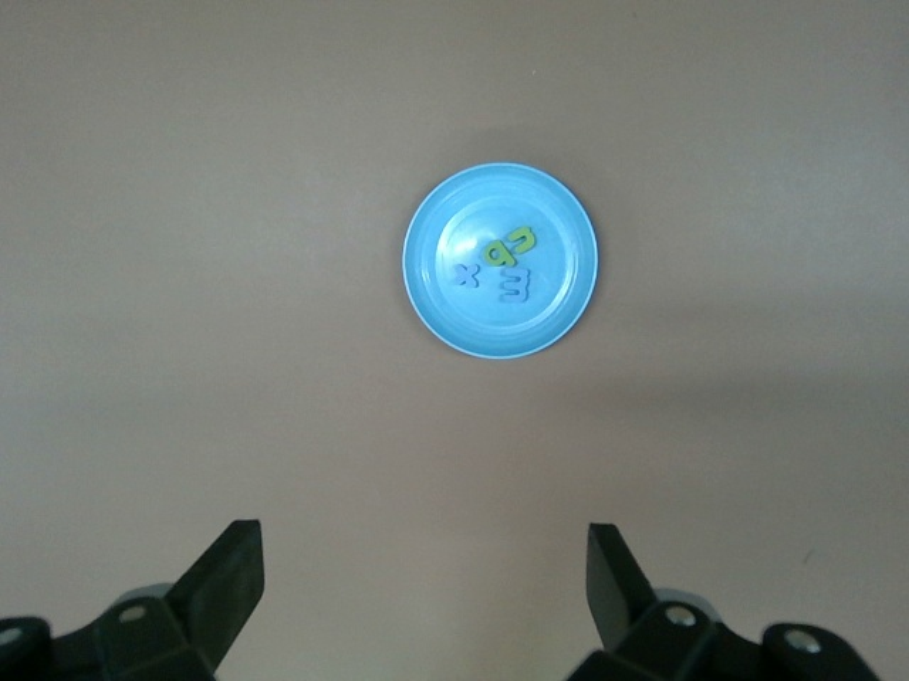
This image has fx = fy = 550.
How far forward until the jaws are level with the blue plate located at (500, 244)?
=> About 0.423m, forward only.
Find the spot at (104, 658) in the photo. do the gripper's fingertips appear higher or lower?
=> The gripper's fingertips are higher in the photo.
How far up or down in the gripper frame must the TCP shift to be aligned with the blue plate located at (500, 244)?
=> 0.132m up.
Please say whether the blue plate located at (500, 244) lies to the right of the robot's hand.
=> yep
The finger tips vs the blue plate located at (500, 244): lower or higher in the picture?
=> In the picture, the finger tips appear lower than the blue plate located at (500, 244).
